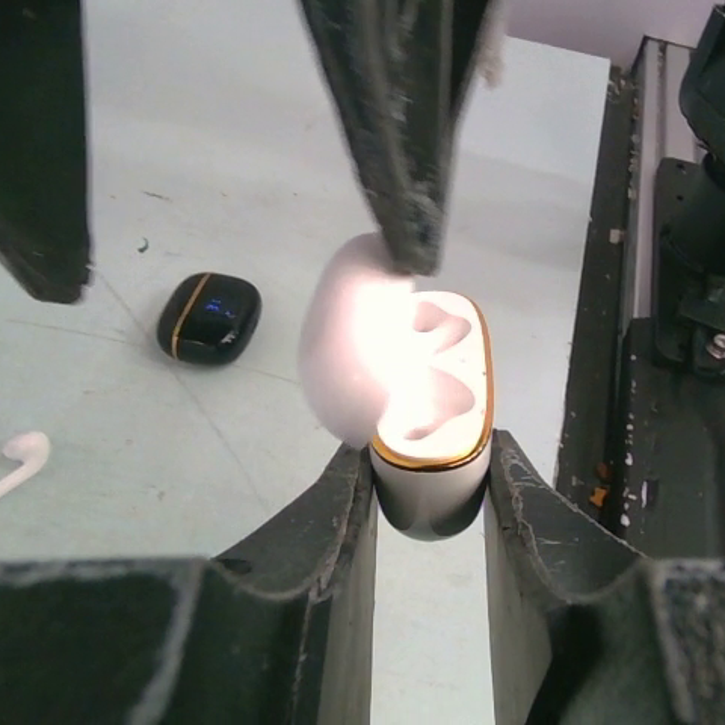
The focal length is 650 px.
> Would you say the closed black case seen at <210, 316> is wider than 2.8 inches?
No.
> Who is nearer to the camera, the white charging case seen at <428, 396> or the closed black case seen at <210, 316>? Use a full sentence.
For the white charging case seen at <428, 396> versus the closed black case seen at <210, 316>, closer to the camera is the white charging case.
